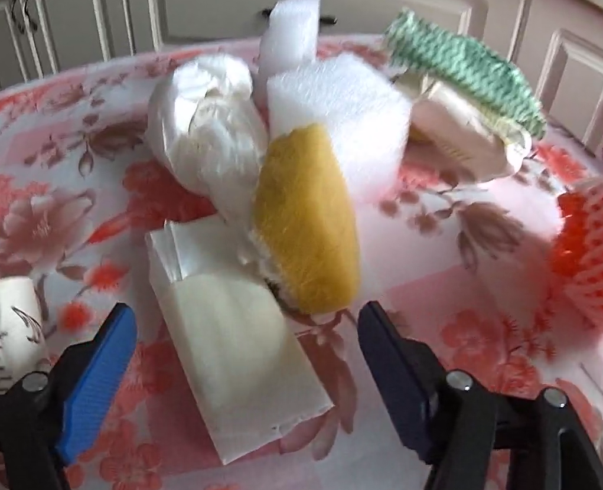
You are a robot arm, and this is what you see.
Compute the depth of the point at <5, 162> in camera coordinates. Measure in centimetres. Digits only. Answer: 21.1
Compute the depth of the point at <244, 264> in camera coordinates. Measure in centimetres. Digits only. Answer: 14.0
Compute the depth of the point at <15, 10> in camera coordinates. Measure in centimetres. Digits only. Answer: 59.7
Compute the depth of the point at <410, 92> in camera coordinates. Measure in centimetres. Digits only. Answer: 21.0
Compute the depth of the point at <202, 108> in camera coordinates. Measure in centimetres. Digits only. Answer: 17.3
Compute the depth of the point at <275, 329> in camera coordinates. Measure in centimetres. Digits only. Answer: 12.7
